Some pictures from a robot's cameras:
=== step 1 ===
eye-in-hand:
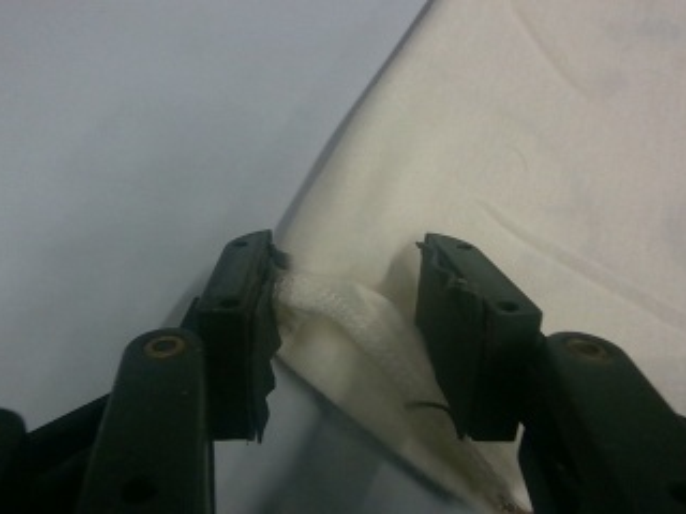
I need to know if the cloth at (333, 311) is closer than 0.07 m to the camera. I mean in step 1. no
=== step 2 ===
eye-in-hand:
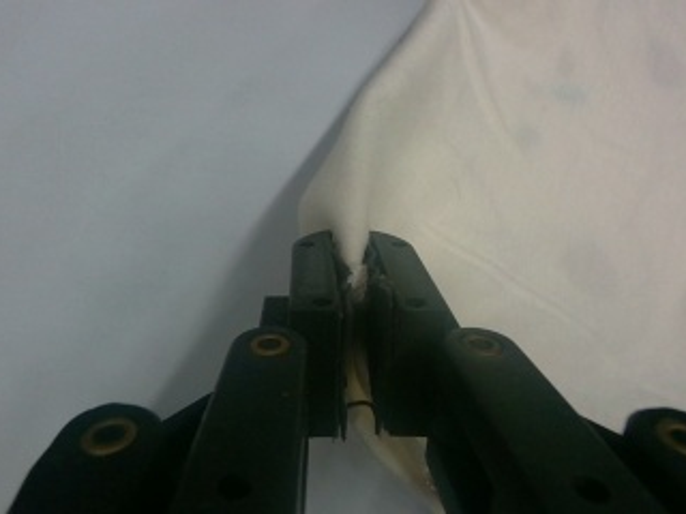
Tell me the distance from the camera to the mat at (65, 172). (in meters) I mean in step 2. 0.170 m
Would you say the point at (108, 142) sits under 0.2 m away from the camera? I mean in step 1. yes
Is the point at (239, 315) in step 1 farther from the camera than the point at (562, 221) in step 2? no
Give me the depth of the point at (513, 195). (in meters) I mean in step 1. 0.126 m
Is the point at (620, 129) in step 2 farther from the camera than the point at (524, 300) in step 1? yes
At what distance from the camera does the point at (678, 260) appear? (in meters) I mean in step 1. 0.126 m
